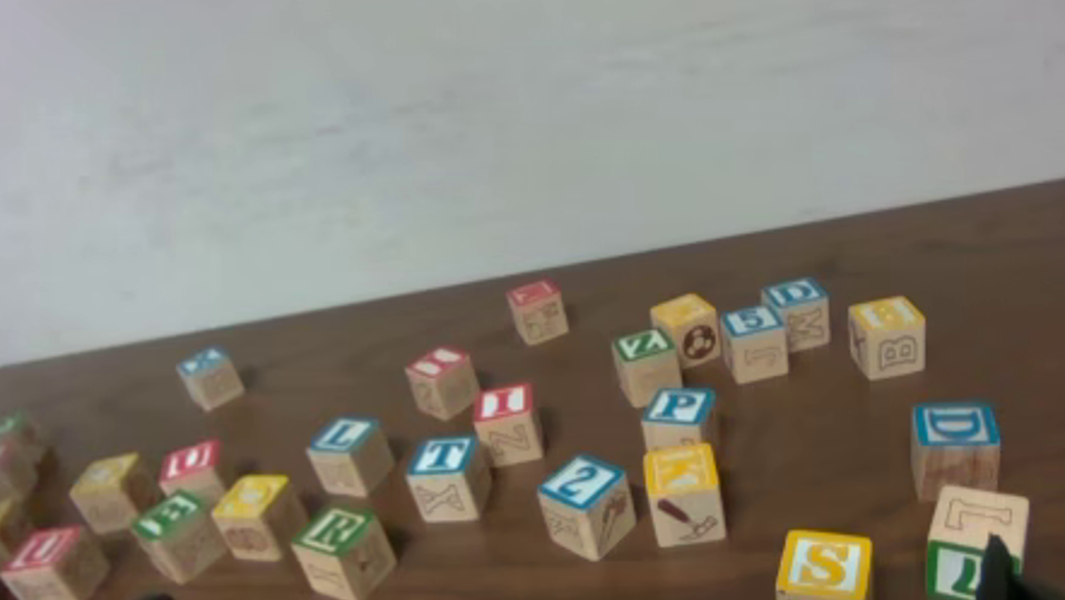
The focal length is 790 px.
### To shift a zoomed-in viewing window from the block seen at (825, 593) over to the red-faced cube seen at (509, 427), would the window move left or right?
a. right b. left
b

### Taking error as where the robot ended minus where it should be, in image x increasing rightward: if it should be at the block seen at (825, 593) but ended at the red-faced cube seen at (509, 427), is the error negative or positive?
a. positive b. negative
b

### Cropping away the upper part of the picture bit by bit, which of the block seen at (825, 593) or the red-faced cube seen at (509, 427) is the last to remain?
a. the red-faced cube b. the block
b

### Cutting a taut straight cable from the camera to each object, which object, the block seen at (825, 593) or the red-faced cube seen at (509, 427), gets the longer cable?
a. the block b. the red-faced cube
b

